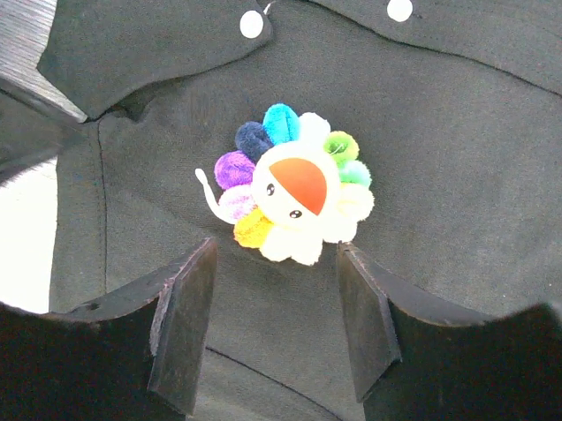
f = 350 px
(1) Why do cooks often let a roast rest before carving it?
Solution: Resting helps the meat hold on to its juices when it's cut.
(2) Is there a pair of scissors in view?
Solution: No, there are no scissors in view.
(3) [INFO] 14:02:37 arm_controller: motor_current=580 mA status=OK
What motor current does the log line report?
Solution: The log line reports a motor current of 580 mA.
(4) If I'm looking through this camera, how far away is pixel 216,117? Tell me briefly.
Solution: Roughly 16.9 centimeters from the viewpoint.
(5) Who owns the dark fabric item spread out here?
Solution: The photo can't tell.
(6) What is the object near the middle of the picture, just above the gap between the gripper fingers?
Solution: It's a small plush toy with a face and rainbow-coloured petals.
